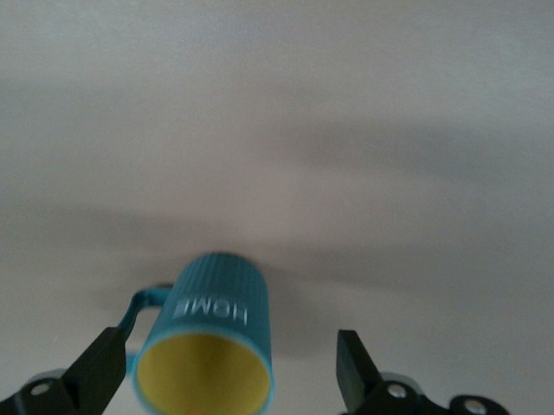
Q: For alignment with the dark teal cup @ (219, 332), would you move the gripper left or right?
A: left
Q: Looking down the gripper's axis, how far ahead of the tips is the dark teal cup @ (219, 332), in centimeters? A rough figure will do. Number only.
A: 4
